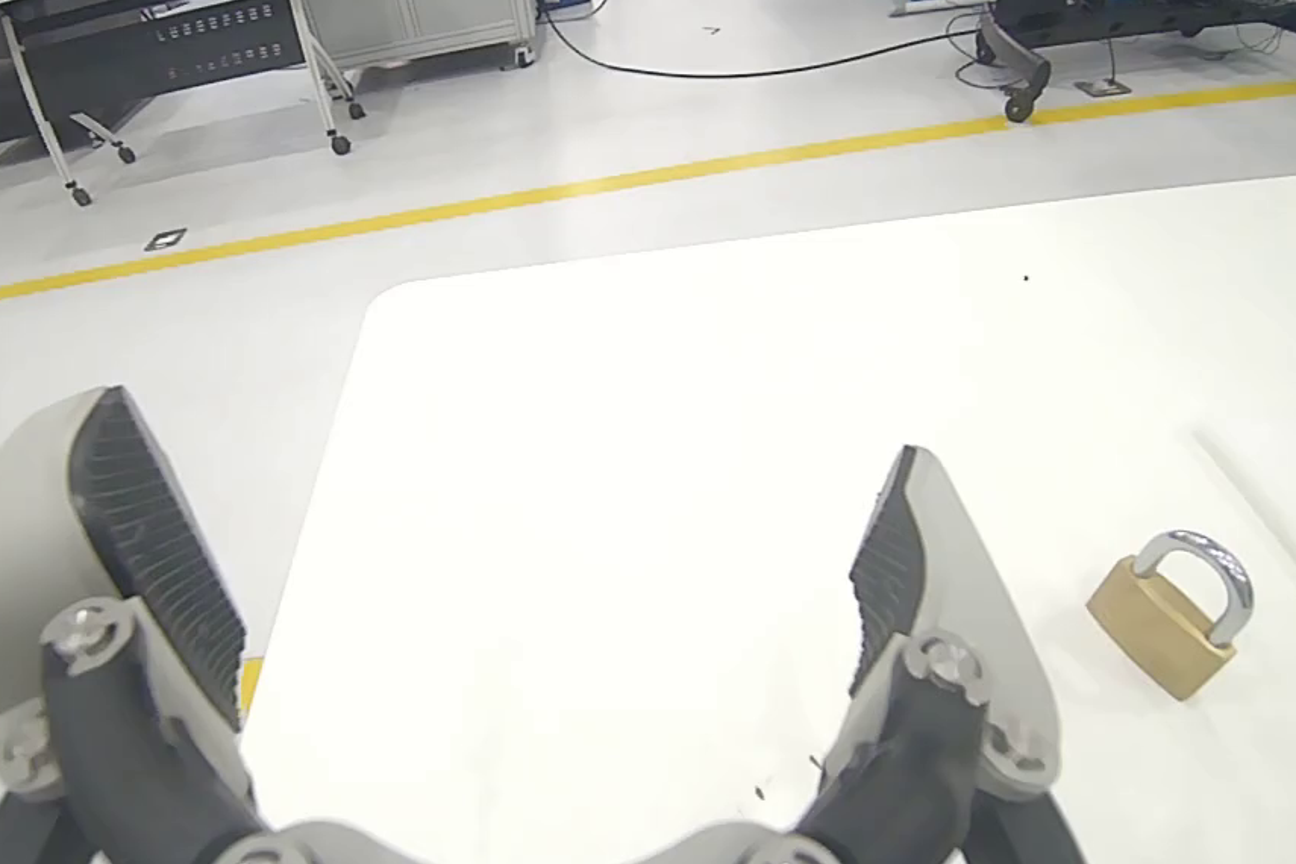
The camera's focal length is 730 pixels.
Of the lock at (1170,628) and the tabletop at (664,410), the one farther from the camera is the tabletop.
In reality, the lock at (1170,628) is 52 millimeters wide.
